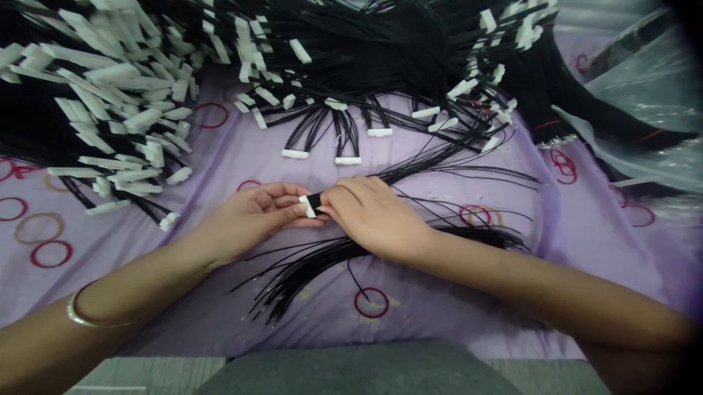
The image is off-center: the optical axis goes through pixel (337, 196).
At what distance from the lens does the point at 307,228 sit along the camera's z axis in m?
0.198

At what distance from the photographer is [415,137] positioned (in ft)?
0.764

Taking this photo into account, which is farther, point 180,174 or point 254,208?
point 180,174

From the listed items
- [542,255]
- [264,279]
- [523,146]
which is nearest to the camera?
[264,279]

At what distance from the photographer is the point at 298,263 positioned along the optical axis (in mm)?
188

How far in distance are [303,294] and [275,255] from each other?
0.200 ft

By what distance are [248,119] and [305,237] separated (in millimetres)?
209

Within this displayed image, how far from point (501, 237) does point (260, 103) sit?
0.377 m

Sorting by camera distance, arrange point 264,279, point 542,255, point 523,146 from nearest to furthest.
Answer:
1. point 264,279
2. point 542,255
3. point 523,146

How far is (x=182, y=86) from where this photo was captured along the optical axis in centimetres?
19.1

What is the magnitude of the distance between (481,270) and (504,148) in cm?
22.1

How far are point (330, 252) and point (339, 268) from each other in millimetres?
24

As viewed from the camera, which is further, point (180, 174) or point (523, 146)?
point (523, 146)

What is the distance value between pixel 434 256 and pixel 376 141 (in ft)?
0.605

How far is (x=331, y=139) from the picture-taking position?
221 millimetres

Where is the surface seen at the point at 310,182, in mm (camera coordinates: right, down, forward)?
(-33, -23, 212)

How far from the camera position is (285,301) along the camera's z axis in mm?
180

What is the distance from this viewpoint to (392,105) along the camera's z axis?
0.238m

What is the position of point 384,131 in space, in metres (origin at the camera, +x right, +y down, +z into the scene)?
(0.062, -0.115, 0.227)

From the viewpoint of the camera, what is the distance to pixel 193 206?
0.644ft

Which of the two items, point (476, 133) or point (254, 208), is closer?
point (254, 208)

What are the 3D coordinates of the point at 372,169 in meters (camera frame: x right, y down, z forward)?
(0.043, -0.046, 0.217)

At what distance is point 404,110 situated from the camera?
0.784ft
